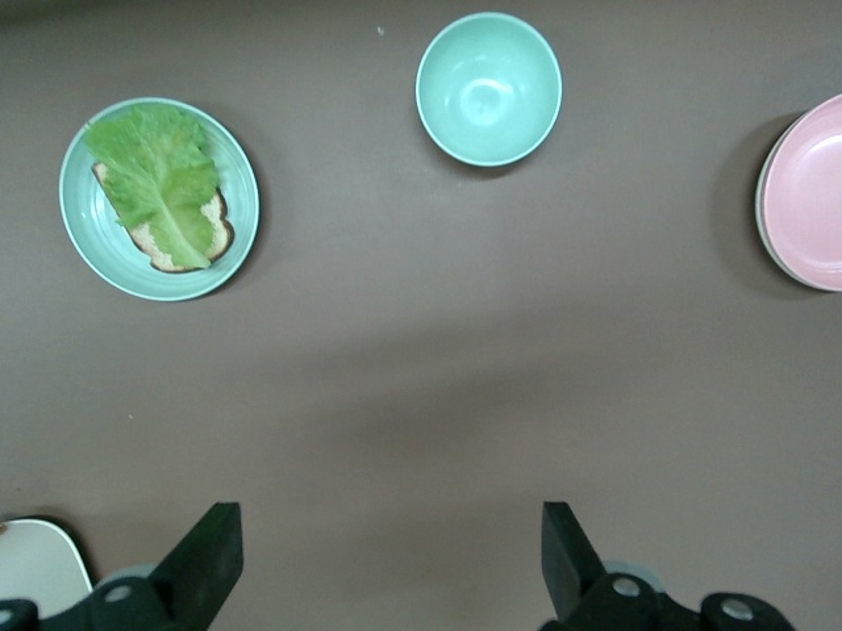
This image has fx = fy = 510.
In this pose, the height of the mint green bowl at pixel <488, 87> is 4.6 cm.
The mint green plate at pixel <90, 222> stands 2.1 cm high.
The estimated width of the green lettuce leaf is 10.8 cm.
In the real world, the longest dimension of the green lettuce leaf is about 16.5 cm.
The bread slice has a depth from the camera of 52.1 cm.
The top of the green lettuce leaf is 3.7 cm above the work surface.
